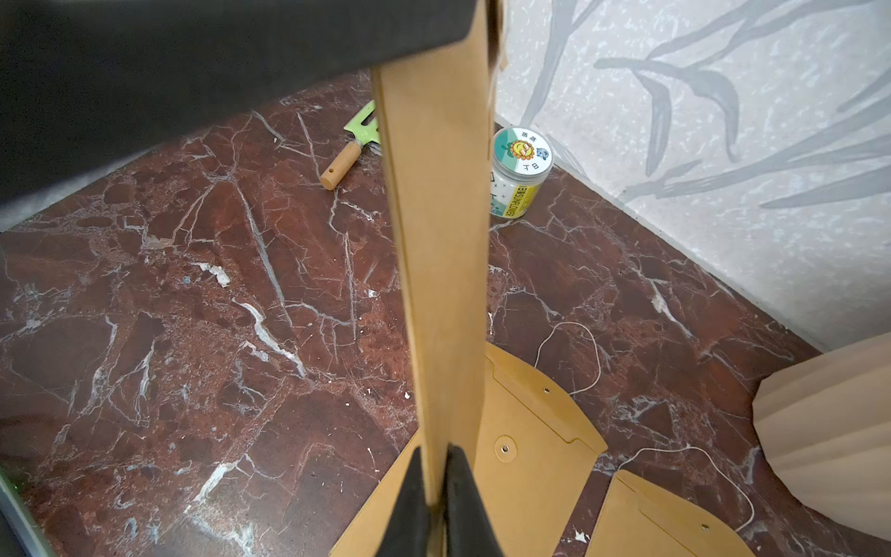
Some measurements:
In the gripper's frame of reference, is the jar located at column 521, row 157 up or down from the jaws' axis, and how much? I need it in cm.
up by 4.0
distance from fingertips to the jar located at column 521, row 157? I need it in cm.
37.6
